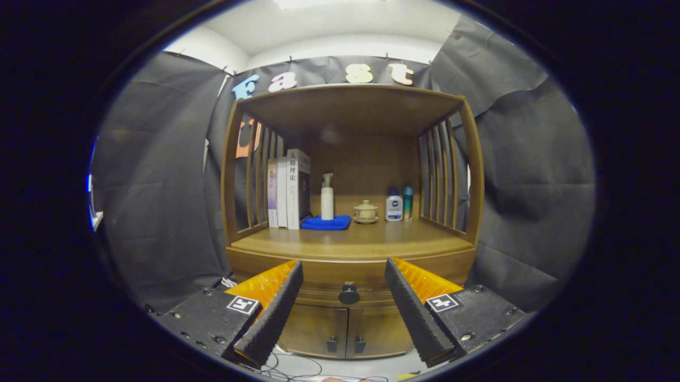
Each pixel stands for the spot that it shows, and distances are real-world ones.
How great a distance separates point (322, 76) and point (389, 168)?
97.9 cm

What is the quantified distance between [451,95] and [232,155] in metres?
0.52

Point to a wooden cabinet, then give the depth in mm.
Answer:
(350,249), 331 mm

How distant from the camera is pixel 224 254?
0.91 metres

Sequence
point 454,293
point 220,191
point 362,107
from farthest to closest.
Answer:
point 220,191
point 362,107
point 454,293

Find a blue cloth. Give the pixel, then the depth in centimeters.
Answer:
(326, 223), 49.1 centimeters

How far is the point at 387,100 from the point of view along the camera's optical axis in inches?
13.11

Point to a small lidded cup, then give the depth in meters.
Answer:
[365, 211], 0.557 meters

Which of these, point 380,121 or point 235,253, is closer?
point 235,253

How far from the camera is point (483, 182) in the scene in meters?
0.26

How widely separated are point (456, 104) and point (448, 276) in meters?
0.45

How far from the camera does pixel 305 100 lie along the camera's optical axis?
0.33m

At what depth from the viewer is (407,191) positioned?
1.962 feet

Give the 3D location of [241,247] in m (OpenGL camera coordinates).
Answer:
(-0.217, -0.129, -0.297)

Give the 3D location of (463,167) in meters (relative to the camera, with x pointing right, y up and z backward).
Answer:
(0.689, 0.175, -0.806)

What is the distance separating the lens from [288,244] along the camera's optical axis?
1.148 ft

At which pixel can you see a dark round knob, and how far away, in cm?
[349,293], 22.3 cm

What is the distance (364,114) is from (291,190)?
32.4 cm

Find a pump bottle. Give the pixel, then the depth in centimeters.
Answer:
(327, 197), 58.9 centimeters

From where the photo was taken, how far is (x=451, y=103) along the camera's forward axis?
0.29 m

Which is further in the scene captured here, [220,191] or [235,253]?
[220,191]

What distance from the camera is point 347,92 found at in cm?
30.8
